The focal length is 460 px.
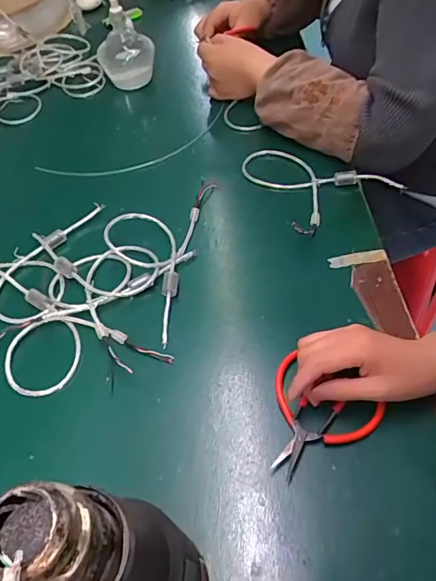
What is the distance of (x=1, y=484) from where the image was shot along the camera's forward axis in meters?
0.389

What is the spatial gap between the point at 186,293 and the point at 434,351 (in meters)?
0.241

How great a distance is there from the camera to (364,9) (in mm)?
618

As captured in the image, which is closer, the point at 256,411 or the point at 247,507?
the point at 247,507

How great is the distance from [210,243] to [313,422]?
0.777 feet

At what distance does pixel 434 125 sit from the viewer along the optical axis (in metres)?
0.556

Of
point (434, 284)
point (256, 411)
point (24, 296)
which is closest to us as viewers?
point (256, 411)

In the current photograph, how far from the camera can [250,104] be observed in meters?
0.661

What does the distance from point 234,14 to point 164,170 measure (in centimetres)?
29.9

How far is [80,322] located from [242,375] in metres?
0.180

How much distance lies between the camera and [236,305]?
0.481 meters

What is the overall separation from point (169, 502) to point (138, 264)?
0.241 m

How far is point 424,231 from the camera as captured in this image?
0.784 metres

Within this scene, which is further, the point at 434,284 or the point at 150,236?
the point at 434,284

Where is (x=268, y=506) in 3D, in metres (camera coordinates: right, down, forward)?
(0.040, 0.171, 0.364)

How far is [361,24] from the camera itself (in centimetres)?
64.0

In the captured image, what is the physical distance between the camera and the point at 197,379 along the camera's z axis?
43.4 cm

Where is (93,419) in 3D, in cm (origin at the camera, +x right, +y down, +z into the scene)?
(-11.5, 12.0, 42.6)

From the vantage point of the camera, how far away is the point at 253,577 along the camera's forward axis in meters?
0.336

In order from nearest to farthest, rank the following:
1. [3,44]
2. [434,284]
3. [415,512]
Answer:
[415,512], [3,44], [434,284]

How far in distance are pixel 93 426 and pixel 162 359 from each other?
8.8 cm

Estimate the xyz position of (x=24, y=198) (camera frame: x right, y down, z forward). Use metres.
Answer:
(-0.281, -0.134, 0.667)

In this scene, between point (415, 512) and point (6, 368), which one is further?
point (6, 368)
